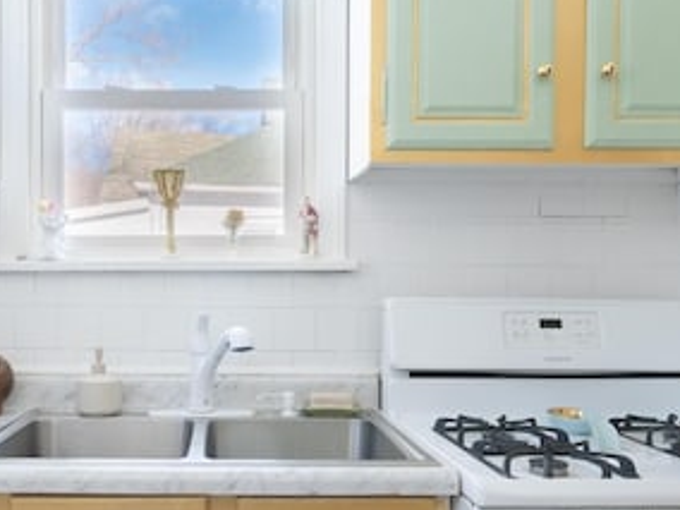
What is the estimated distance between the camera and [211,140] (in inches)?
91.5

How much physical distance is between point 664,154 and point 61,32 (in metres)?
1.50

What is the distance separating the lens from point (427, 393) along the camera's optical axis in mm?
2137

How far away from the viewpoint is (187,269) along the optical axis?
86.1 inches

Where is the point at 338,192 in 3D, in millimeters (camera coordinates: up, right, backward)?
(160, -11, -2296)

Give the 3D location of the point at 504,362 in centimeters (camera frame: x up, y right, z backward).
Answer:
(-26, 38, -215)

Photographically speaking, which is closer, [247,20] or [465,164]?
[465,164]

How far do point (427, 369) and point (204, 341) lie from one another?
0.54 meters

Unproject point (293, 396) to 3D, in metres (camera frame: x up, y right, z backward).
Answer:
(-0.35, -0.12, -2.16)

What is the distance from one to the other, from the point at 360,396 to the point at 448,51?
86cm

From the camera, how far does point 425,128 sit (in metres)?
1.94

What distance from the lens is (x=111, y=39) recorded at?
2301 mm

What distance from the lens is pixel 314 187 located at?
2.32 metres

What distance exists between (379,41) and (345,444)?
930 mm

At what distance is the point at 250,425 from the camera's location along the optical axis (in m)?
2.08

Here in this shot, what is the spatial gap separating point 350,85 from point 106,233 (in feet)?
2.43

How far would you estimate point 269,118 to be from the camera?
2344 millimetres

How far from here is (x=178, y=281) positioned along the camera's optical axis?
221 cm

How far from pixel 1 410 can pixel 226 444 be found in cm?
56
